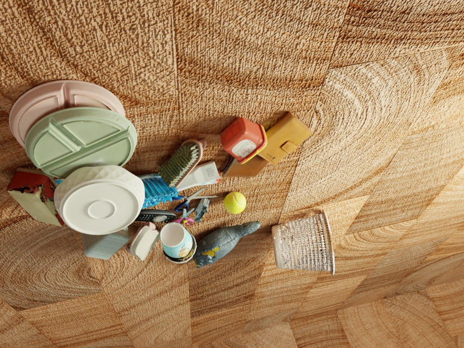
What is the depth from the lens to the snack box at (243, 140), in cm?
104.4
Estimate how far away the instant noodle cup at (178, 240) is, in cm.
135.7
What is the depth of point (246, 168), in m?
1.158
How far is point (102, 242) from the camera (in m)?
1.216
